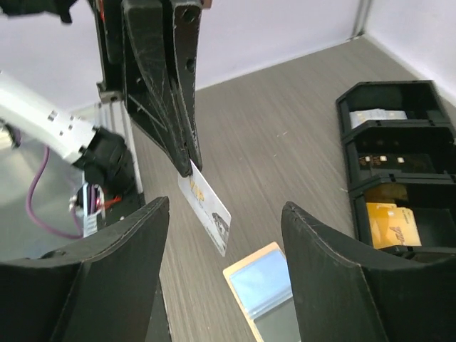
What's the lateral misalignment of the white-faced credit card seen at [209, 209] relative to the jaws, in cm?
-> left 1.2 centimetres
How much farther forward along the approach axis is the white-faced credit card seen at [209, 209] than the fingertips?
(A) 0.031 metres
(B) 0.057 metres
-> A
